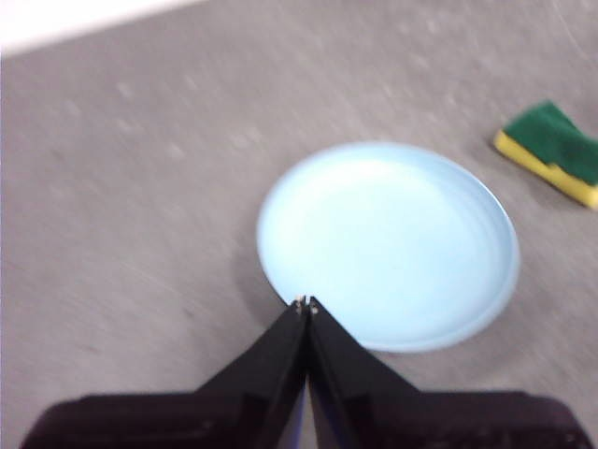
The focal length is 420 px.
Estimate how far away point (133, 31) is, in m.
0.648
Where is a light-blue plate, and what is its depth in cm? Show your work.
Location: (383, 229)
Opposite edges: (277, 181), (504, 307)
Apparent size = √((504 - 277)² + (307 - 181)²) = 260 px
Real size ≈ 21.3 cm
Depth = focal length · real size / apparent size = 420 · 21.3 / 260 = 34.4 cm
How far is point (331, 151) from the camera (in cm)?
41.5
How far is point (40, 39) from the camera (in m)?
0.646
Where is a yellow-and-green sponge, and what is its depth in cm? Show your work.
Location: (543, 140)
Opposite edges: (543, 177), (575, 125)
Apparent size = √((575 - 543)² + (177 - 125)²) = 61 px
Real size ≈ 5.8 cm
Depth = focal length · real size / apparent size = 420 · 5.8 / 61 = 39.9 cm
